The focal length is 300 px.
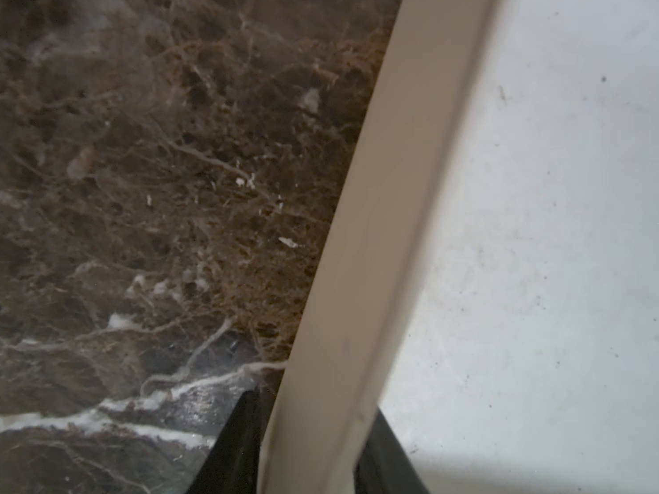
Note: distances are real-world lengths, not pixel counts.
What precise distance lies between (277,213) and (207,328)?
5.1cm

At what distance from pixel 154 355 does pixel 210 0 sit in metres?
0.122

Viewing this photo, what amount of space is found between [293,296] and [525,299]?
0.099m

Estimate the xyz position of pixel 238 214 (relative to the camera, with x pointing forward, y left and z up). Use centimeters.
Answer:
(11.0, 3.5, 1.2)

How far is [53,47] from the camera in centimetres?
8.8

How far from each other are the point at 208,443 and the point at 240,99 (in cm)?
12.9

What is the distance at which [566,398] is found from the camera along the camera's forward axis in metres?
0.149

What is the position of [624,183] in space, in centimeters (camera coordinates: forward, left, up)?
(13.5, -12.3, 2.5)

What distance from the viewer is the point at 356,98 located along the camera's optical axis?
0.367ft

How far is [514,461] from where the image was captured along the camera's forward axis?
0.149m

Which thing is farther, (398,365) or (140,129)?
(398,365)

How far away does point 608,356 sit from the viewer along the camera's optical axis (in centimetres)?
14.9

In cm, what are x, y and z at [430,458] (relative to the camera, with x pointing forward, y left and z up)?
(14.1, -4.5, -8.9)

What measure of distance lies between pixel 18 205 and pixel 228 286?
0.076m

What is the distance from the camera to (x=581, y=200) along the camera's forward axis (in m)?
0.132

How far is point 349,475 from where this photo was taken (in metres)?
0.080

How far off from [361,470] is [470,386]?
0.271 ft

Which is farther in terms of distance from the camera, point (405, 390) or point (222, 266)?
point (405, 390)

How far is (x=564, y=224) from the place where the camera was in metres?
0.133

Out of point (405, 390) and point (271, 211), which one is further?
point (405, 390)

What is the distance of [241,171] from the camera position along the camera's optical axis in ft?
0.352
